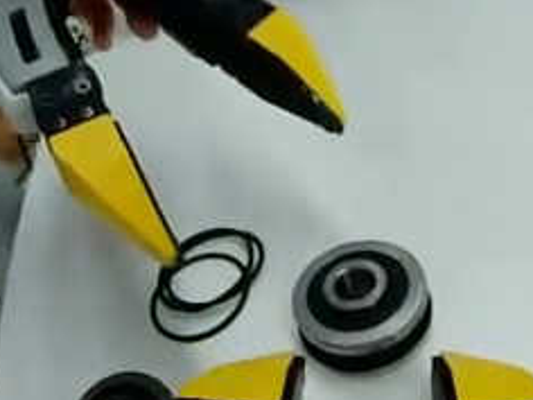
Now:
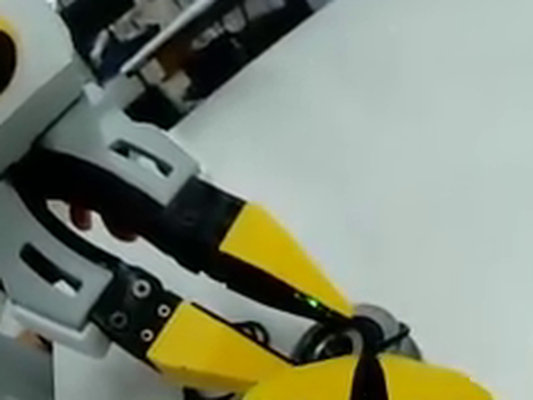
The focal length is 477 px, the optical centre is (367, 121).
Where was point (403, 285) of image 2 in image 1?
[418, 246]
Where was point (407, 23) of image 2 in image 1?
out of view
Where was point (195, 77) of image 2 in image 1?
out of view
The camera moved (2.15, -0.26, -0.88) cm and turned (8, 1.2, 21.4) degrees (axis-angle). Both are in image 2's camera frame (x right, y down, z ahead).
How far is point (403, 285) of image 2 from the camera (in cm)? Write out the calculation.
In image 1: (418, 246)
Lens distortion: too large to triangulate
Depth ≈ 17.3 cm
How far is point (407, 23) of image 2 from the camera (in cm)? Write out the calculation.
In image 1: out of view, so can't triangulate
Depth ≈ 43.2 cm
